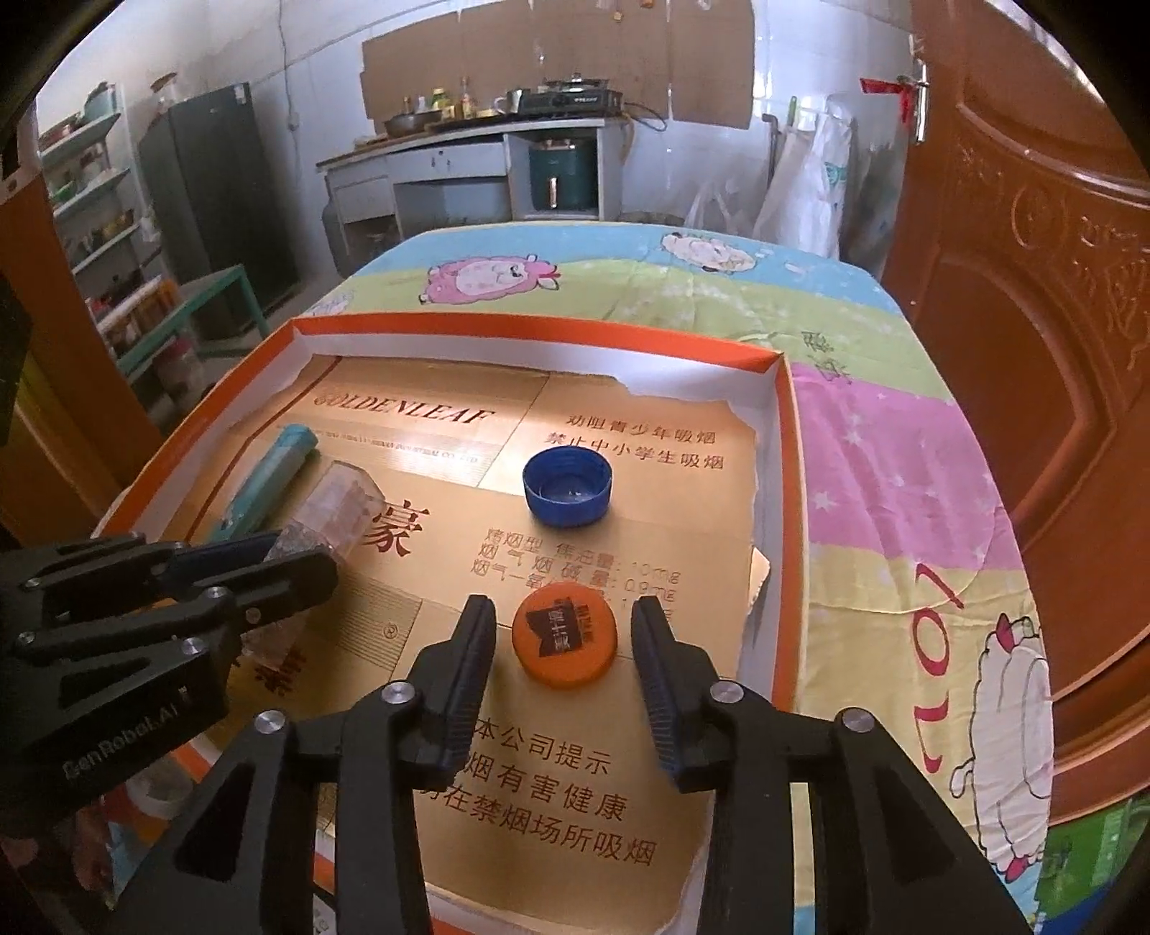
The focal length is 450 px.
If you rotated this photo by 180 degrees, would the blue cap at <568, 478> be the lower of the two, compared with the orange bottle cap at <565, 637>? yes
If the photo is rotated 90 degrees clockwise, which ends up farther right: the orange bottle cap at <565, 637> or the blue cap at <568, 478>? the blue cap
